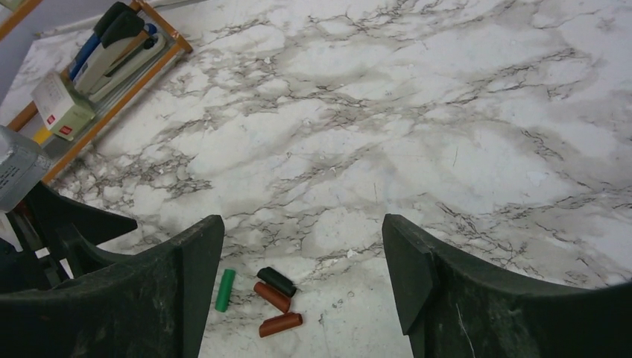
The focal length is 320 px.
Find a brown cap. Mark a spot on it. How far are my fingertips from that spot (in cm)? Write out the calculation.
Where the fingertips would meet: pixel (303, 221), depth ~ 14.9 cm
Brown cap: pixel (288, 321), depth ~ 29.8 cm
Ahead = object depth - fingertip depth = 29.8 - 14.9 = 14.9 cm
Right of the fingertips ~ -2.0 cm
Down from the fingertips ~ 11.1 cm
Straight-line distance = sqrt(ahead**2 + right**2 + down**2) = sqrt(14.9**2 + (-2.0)**2 + 11.1**2) = 18.7 cm
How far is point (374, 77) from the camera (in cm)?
37.1
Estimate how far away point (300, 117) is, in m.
0.385
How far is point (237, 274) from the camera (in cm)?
34.1
